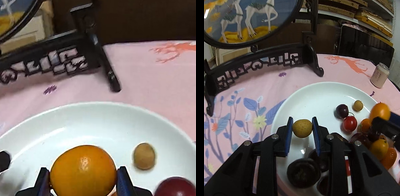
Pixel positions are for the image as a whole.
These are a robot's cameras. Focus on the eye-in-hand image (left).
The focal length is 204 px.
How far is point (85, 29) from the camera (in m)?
0.332
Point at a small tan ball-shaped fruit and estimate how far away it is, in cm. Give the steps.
Position in the image: (144, 156)
Opposite edges: (132, 158), (156, 155)
Apparent size = √((156 − 132)² + (158 − 155)²) = 24 px
Actual size ≈ 2.4 cm
Depth = focal length × actual size / apparent size = 204 × 2.4 / 24 = 20.4 cm
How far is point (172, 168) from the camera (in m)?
0.180
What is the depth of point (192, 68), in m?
0.320
